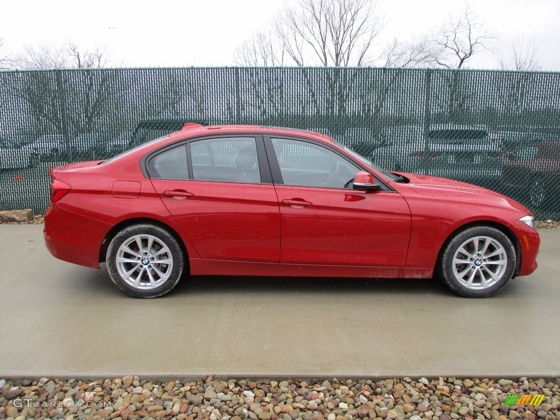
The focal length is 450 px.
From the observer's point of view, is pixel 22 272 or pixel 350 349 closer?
pixel 350 349

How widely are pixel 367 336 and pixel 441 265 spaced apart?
3.88 feet

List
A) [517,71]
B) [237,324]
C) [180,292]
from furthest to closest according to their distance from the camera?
[517,71], [180,292], [237,324]

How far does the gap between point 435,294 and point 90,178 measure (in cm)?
347

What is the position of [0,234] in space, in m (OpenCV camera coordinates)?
(-4.10, 0.37, 6.63)

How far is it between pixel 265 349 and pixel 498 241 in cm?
241

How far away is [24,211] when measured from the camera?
7430 millimetres

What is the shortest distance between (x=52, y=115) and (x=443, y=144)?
6519 mm

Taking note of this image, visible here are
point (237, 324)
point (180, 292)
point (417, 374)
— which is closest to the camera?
point (417, 374)

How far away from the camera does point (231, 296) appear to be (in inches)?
172

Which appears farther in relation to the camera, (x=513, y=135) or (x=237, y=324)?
(x=513, y=135)

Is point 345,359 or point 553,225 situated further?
point 553,225

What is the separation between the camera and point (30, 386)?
2.96 metres

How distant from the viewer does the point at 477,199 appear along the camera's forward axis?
422 cm

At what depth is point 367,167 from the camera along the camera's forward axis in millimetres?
4215

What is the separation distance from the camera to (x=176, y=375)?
3018mm

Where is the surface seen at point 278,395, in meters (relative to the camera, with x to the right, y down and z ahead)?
(-0.01, 1.19, 2.90)

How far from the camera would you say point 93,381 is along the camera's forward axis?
3.00 m

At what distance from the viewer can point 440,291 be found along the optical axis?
4.52 m

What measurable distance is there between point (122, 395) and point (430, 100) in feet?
21.1

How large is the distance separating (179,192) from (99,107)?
14.0ft

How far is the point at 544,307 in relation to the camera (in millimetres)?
4172

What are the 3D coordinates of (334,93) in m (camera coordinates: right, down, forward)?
(0.91, -1.92, 7.45)
